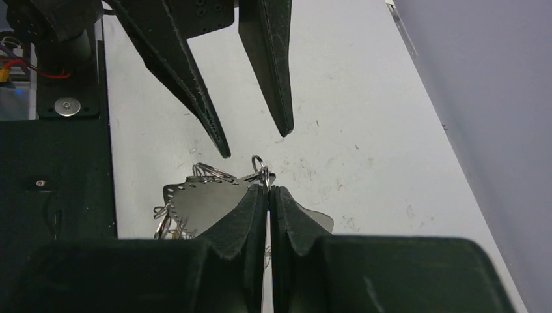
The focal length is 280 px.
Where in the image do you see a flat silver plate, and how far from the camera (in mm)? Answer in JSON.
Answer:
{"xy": [208, 203], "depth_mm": 177}

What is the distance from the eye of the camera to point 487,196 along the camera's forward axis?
0.644 m

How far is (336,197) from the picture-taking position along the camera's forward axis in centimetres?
49.1

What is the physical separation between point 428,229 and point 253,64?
52.7 cm

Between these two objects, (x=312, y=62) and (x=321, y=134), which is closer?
(x=321, y=134)

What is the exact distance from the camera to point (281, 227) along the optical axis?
8.9cm

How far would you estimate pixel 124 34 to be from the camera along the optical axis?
0.458 meters

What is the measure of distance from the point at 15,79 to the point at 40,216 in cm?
19.2

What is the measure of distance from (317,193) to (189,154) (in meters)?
0.218

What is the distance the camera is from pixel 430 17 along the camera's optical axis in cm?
73.4

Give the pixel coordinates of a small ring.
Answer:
[260, 163]

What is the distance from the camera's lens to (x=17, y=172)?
333 millimetres

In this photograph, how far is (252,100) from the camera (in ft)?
1.650

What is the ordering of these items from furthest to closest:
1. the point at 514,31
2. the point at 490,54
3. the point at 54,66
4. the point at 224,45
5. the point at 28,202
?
1. the point at 490,54
2. the point at 514,31
3. the point at 224,45
4. the point at 54,66
5. the point at 28,202

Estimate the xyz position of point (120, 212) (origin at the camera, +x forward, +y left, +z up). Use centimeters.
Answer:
(36.1, 19.7, -7.3)

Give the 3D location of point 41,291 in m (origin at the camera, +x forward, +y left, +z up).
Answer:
(0.029, 0.024, -0.014)

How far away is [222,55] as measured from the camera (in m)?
0.515

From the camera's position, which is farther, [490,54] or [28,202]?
[490,54]

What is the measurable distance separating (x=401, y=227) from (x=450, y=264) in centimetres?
54.7
